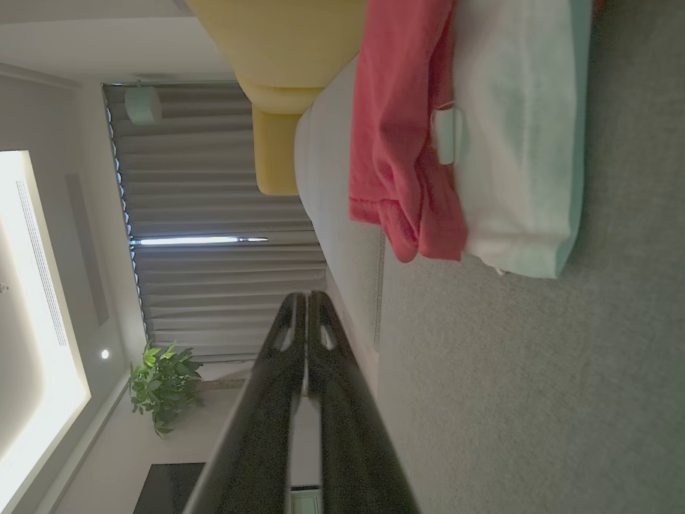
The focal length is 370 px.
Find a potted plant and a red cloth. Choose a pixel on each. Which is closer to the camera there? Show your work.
Potted plant: pixel (164, 378), depth: about 331.3 cm
Red cloth: pixel (404, 200), depth: about 18.2 cm
Compare the depths: 18.2 < 331.3
Closer to the camera: red cloth
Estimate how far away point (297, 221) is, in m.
3.777
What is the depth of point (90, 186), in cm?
349.0
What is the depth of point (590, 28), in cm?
11.5
